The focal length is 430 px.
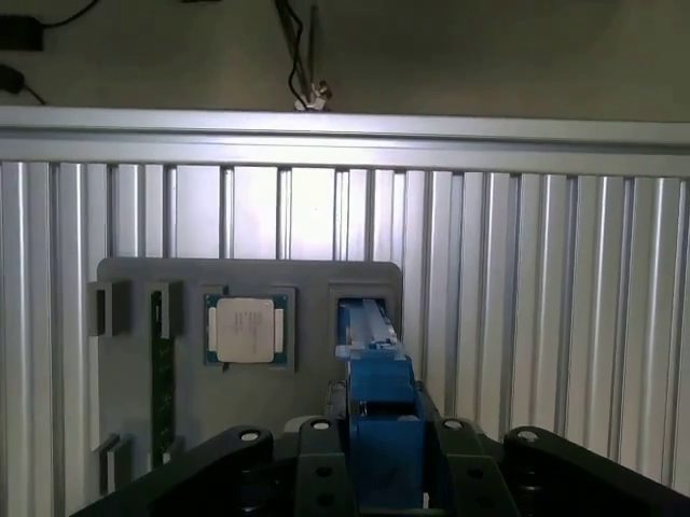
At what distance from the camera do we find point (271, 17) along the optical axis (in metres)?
1.083

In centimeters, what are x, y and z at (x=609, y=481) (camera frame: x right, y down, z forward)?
(5.2, 4.3, 8.2)

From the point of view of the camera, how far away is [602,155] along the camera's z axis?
11.53 inches

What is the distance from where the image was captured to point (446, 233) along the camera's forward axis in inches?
11.59

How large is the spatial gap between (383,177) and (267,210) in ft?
0.270

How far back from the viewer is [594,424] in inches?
11.82

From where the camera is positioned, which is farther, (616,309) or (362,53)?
(362,53)

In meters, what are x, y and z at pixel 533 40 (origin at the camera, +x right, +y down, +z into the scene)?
(0.491, -0.581, 1.092)

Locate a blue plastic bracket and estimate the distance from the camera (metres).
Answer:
(381, 415), 0.116 metres

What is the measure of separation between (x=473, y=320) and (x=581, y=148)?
14.1 cm

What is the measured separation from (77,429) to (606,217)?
0.402m

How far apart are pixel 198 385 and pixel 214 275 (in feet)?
0.251

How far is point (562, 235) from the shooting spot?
11.64 inches

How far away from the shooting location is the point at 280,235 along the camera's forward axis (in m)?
0.293

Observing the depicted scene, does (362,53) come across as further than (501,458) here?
Yes

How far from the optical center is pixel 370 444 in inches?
4.39

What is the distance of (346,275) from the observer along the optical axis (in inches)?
11.21

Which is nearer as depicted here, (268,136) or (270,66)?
(268,136)
